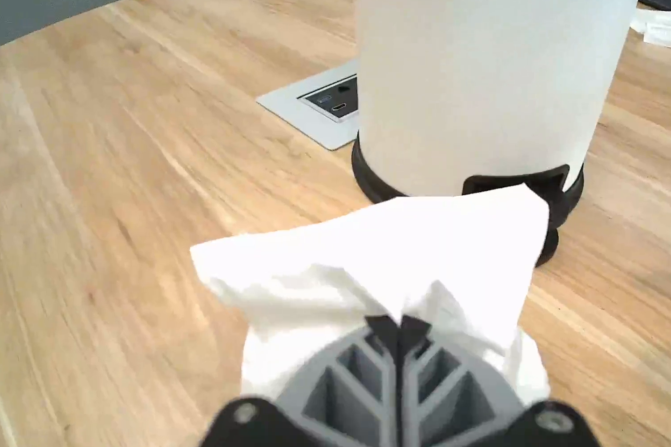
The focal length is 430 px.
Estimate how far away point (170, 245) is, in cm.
27.3
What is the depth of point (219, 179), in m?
0.323
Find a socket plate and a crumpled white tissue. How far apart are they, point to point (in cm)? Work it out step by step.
Socket plate: at (320, 107), depth ≈ 40.3 cm
Crumpled white tissue: at (377, 267), depth ≈ 11.4 cm
Difference across the image ≈ 13.3 cm
Depth difference = 40.3 - 11.4 = 28.9 cm
Total distance = √(difference across the image² + depth difference²) = √(13.3² + 28.9²) = 31.8 cm
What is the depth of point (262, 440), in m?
0.067
